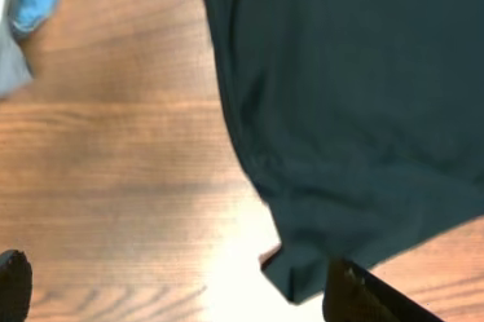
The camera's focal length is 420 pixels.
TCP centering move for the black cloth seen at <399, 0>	right by 15.9 cm / up by 2.0 cm
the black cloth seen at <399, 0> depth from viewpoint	30.3 cm
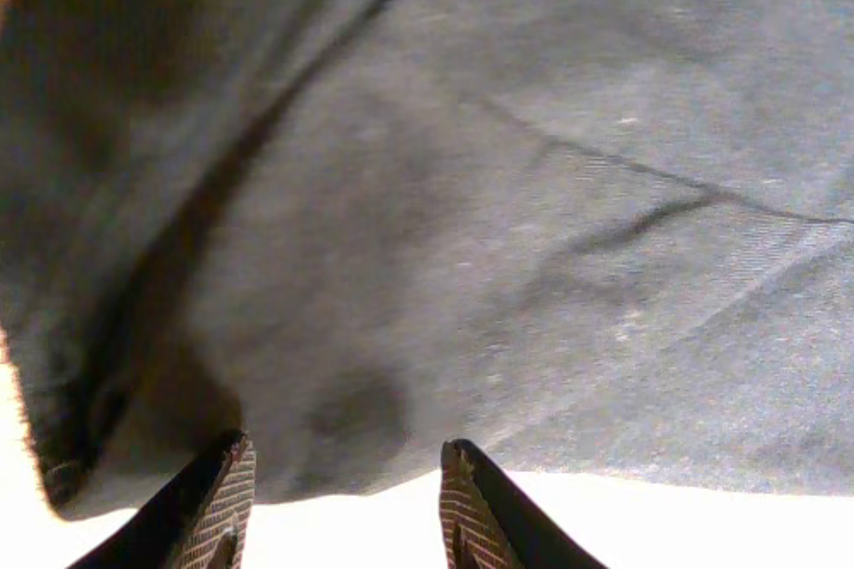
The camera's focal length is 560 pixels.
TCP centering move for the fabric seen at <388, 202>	right by 0.8 cm / up by 3.7 cm
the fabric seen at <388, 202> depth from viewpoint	10.4 cm
